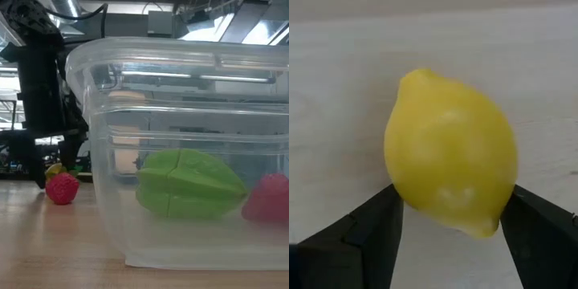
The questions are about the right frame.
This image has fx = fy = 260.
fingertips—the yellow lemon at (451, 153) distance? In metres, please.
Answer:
Roughly 0.03 m.
